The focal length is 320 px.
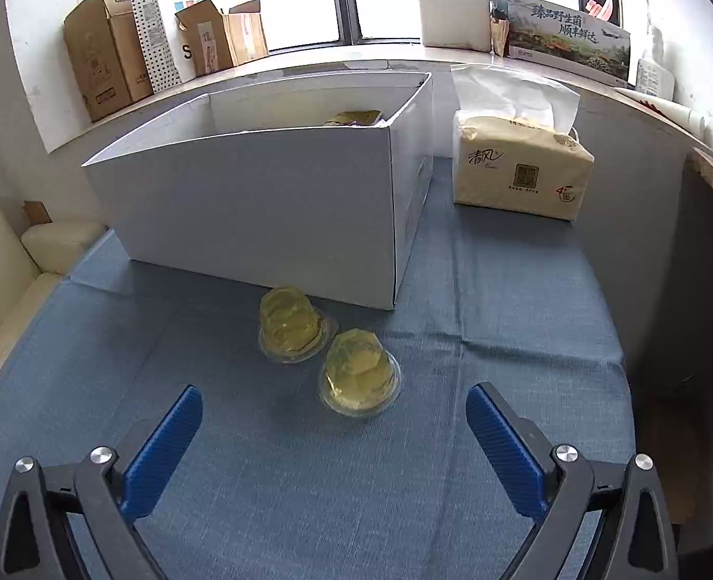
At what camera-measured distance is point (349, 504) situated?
5.04 inches

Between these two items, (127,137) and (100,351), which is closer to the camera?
(100,351)

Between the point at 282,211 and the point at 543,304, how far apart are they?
188 millimetres

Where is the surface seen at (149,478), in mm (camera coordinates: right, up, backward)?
(-55, -51, -61)

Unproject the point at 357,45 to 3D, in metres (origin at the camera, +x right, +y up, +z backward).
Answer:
(0.018, 0.684, -0.704)

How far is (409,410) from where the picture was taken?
0.161 metres

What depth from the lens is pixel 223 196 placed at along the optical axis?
0.589 feet

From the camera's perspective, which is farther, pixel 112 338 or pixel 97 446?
pixel 112 338

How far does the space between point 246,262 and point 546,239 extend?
0.258m

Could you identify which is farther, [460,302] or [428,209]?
[428,209]

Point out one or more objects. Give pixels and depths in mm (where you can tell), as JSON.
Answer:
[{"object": "blue cloth-covered bench", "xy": [493, 310], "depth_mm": 203}, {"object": "windowsill", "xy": [519, 68]}]

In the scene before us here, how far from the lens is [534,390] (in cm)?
16.0

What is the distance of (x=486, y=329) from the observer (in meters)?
0.193

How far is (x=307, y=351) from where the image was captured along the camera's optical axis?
19.3 centimetres

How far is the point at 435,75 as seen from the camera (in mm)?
315

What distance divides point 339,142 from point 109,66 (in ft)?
2.905

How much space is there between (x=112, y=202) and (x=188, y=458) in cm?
23.0

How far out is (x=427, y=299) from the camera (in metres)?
0.215
